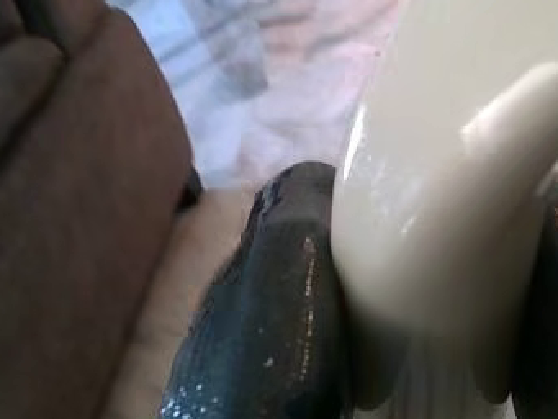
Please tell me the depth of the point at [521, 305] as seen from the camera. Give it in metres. The depth is 0.066 metres.
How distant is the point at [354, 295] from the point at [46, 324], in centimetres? About 96.9 centimetres apart.
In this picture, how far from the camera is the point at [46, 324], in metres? That's 0.963 metres.
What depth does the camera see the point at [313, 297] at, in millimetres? Somewhere near 65 millimetres.
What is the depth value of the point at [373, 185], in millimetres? Looks like 62 millimetres.
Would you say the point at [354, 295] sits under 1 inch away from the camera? no
